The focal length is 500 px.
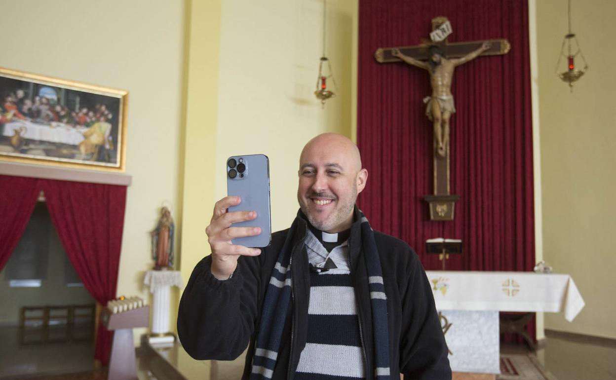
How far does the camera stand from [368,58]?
863 centimetres

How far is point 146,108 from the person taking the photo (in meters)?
7.39

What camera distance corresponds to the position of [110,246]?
6766 millimetres

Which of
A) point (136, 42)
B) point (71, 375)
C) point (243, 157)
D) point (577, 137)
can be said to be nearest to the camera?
point (243, 157)

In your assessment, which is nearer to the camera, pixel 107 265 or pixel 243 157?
pixel 243 157

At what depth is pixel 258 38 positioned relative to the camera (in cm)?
842

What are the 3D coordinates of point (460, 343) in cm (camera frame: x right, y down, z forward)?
(147, 148, 482)

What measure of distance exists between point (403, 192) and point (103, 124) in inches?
184

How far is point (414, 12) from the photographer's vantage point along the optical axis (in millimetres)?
8531

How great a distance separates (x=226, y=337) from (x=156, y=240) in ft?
19.1

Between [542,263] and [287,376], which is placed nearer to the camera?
[287,376]

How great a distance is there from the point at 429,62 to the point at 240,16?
10.4 feet

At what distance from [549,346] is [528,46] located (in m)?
4.64

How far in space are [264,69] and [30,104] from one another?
140 inches

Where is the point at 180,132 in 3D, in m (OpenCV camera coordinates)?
(-1.93, -0.87, 7.58)

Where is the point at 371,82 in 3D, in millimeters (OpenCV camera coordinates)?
(1087, -1826, 8531)

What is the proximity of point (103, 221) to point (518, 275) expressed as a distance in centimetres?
520

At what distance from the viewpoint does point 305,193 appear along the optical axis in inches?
73.9

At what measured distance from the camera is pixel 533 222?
25.1 feet

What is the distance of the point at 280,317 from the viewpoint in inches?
67.9

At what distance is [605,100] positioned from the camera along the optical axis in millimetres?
8555

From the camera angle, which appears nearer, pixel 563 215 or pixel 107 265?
pixel 107 265

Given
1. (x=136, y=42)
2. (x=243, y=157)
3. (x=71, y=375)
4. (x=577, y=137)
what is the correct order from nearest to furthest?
(x=243, y=157)
(x=71, y=375)
(x=136, y=42)
(x=577, y=137)
